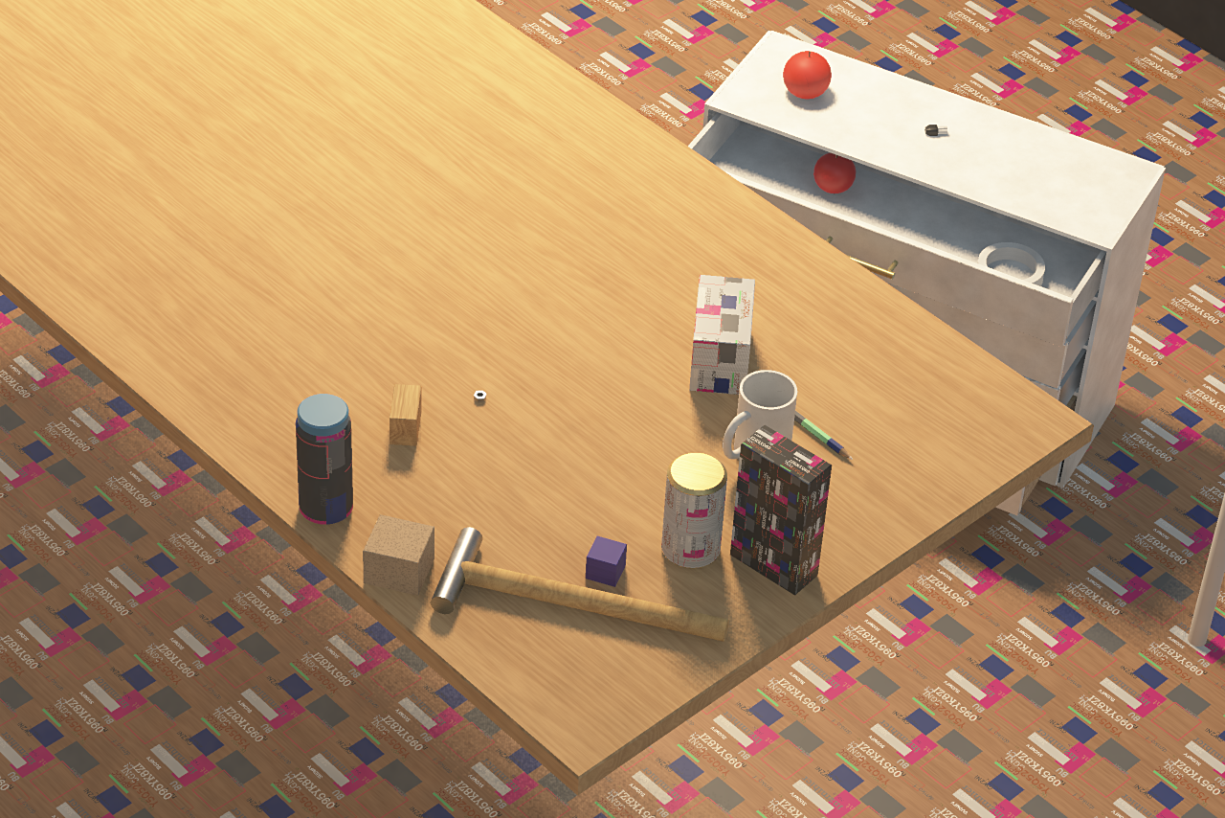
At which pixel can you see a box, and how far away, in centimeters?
(780,509), 321.5 centimeters

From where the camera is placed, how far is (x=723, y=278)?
354.2 cm

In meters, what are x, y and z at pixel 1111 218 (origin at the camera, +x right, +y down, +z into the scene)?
(0.737, -0.280, 4.391)

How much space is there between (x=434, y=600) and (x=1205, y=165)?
2495mm

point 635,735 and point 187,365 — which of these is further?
point 187,365

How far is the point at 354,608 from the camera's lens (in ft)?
14.501

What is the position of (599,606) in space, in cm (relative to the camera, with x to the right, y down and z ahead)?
(-1.4, 21.5, 322.9)

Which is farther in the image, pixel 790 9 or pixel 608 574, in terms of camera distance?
pixel 790 9

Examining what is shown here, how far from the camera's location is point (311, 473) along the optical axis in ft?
10.727

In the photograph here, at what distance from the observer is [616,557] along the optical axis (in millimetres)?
3261

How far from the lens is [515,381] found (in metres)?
3.514

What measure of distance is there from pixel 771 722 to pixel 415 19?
1.128 m

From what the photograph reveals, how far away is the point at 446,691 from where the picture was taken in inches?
169.65

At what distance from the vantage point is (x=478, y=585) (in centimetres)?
325.7

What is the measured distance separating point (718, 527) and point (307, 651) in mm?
1240

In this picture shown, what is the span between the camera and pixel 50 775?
13.661 ft

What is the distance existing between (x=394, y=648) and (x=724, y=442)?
1135 millimetres

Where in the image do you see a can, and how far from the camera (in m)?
[694, 510], 3.235 m

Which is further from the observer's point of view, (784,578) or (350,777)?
(350,777)
